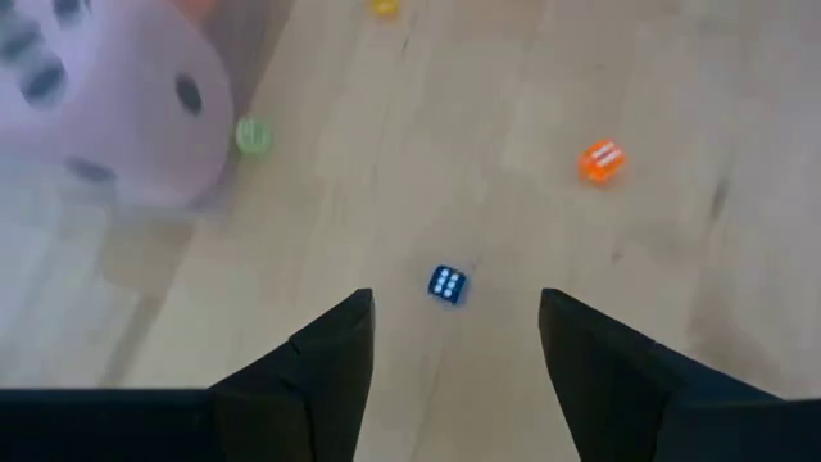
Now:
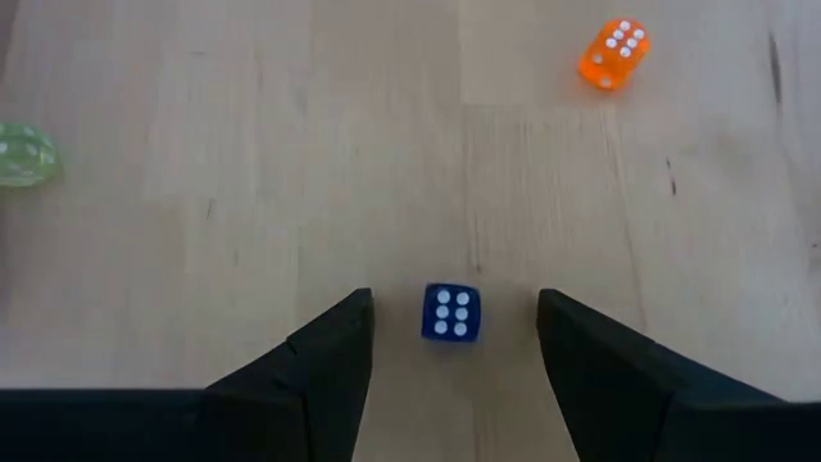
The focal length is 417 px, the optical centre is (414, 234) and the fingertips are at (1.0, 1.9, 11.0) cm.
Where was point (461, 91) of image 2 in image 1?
[501, 159]
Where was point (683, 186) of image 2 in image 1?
[621, 257]
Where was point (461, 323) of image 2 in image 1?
[449, 289]
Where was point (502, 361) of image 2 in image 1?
[476, 321]
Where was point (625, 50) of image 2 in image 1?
[605, 161]
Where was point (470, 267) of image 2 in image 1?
[469, 264]
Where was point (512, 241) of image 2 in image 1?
[500, 257]
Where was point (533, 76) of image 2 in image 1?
[549, 161]
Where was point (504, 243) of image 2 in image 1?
[495, 256]
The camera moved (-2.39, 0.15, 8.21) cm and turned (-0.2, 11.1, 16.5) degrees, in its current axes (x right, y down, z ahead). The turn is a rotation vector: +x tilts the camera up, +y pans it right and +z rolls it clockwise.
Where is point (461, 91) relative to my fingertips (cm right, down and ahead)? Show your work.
Same point in image 1: (501, 159)
Lens distortion: small
Corrected for the turn = (501, 159) rotated by (0.2, -11.1, -16.5) degrees = (396, 149)
Parallax in x = 396 − 461 = -65 px
Pixels from centre = 396 − 414 = -18 px
Depth = (focal length × move right − pixels from centre × move ahead) / parallax = (417 × (-2.39) − (-18) × 8.21) / (-65) = (-996.63 − (-147.78)) / (-65) = -848.85 / (-65) = 13.1 cm
Right of the camera = (x − centre x) × depth / focal length = (461 − 414) × 13.1 / 417 = 1.5 cm
Down from the camera = (y − centre y) × depth / focal length = (91 − 234) × 13.1 / 417 = -4.5 cm
Offset = (right, down, depth) − fingertips = (1.5, -4.5, 13.1) − (1.0, 1.9, 11.0) = (0.5, -6.4, 2.1) cm
Between the fingers? no
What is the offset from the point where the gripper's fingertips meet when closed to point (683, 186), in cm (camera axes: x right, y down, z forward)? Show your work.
Same point in image 1: (621, 257)
Lens distortion: small
Corrected for the turn = (621, 257) rotated by (0.2, -11.1, -16.5) degrees = (527, 210)
Parallax in x = 527 − 683 = -156 px
Pixels from centre = 527 − 414 = 113 px
Depth = (focal length × move right − pixels from centre × move ahead) / parallax = (417 × (-2.39) − 113 × 8.21) / (-156) = (-996.63 − 927.73) / (-156) = -1924.36 / (-156) = 12.3 cm
Right of the camera = (x − centre x) × depth / focal length = (683 − 414) × 12.3 / 417 = 7.9 cm
Down from the camera = (y − centre y) × depth / focal length = (186 − 234) × 12.3 / 417 = -1.4 cm
Offset = (right, down, depth) − fingertips = (7.9, -1.4, 12.3) − (1.0, 1.9, 11.0) = (6.9, -3.3, 1.3) cm
Between the fingers? no
